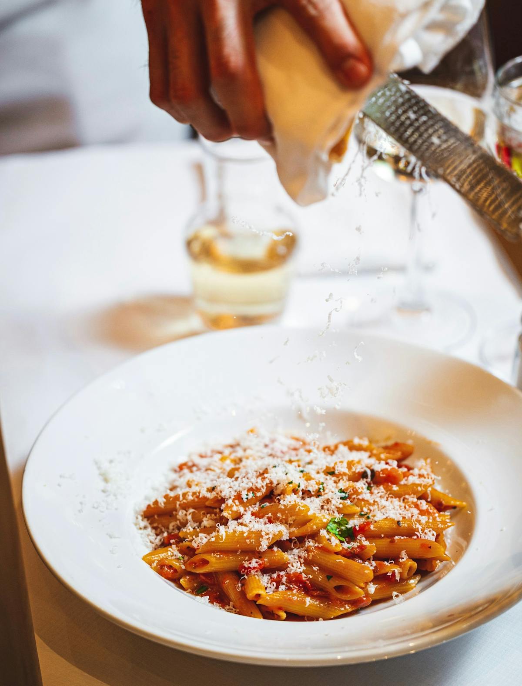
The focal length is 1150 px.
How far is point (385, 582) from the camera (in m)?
0.552
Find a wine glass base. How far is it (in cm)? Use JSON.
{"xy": [433, 321], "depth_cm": 75.0}
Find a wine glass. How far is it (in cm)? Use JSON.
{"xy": [401, 166], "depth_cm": 69.4}
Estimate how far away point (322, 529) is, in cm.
56.4
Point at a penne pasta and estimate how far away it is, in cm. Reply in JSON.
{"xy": [299, 524], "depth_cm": 56.8}
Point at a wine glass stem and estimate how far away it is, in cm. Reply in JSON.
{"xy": [413, 258], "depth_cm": 75.5}
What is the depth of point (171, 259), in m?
0.830
